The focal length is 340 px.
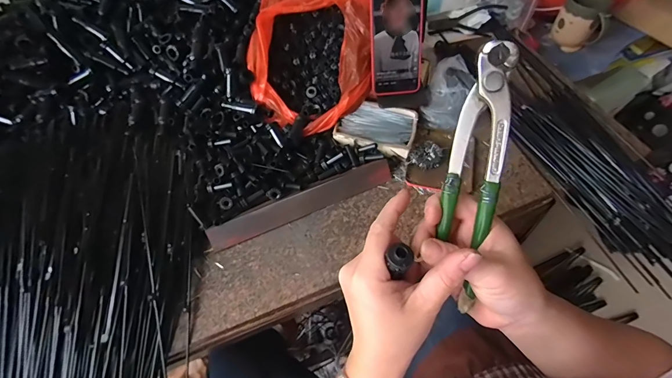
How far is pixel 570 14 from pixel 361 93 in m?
0.52

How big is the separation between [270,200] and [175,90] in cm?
25.4

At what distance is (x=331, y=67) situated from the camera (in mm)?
582

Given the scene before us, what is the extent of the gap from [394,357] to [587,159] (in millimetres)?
482

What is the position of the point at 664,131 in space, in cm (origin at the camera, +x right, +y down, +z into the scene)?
(100.4, -17.5, 105.2)

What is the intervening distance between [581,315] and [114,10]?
0.82 metres

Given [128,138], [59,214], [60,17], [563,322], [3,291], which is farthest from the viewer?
[60,17]

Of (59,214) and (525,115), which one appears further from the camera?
(525,115)

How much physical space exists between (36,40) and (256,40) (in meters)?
0.36

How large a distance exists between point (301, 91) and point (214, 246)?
0.29 meters

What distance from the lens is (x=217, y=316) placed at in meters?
0.45

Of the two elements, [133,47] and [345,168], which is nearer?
[345,168]

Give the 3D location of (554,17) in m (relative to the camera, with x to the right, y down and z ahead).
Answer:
(0.496, -0.391, 0.782)

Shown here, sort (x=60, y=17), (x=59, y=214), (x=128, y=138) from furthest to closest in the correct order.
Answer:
(x=60, y=17) > (x=128, y=138) > (x=59, y=214)

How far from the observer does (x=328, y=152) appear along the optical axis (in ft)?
1.81

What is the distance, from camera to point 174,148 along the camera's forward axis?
21.05 inches

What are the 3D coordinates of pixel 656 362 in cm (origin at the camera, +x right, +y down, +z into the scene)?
(26.7, 14.4, 28.6)

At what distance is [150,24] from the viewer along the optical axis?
626 millimetres

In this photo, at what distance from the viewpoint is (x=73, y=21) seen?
0.60 meters

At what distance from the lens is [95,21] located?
607mm

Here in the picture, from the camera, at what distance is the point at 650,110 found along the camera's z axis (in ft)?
3.50

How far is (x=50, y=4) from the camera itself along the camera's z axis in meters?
0.60

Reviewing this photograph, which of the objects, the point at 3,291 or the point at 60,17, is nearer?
the point at 3,291
